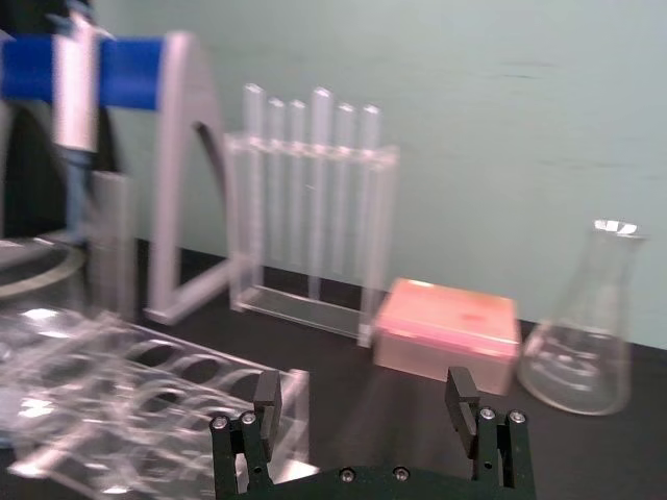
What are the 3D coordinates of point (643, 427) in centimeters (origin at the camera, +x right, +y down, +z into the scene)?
(24.2, 13.8, 31.7)

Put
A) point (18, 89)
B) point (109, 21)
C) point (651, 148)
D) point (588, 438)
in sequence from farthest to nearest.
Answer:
point (109, 21), point (651, 148), point (18, 89), point (588, 438)

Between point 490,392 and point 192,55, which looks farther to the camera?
point 192,55

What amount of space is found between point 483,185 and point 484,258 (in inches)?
5.29

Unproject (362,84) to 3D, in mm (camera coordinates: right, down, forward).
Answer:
(52, -296, 729)

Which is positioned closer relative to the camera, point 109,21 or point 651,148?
point 651,148

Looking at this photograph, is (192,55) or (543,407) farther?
(192,55)

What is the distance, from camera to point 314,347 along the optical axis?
39.8cm

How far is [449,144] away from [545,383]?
1.544 ft

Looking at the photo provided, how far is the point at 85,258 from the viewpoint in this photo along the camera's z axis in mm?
585

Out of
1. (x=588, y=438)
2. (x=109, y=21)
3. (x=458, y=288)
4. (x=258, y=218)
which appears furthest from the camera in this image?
(x=109, y=21)

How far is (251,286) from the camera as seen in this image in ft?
1.583

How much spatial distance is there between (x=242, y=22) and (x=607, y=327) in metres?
0.761

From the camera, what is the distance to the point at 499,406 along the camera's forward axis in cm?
32.5

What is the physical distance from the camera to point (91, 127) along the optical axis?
0.423 m

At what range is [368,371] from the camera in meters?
0.367

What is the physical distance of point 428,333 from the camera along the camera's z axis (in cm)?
35.0

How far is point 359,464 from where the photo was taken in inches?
11.08

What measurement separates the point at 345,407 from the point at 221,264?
1.072ft

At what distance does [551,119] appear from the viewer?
2.059ft

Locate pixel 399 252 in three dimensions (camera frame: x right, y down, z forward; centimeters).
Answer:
(13.2, 0.3, 81.0)

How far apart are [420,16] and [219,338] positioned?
0.588m

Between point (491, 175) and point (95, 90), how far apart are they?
1.906 ft
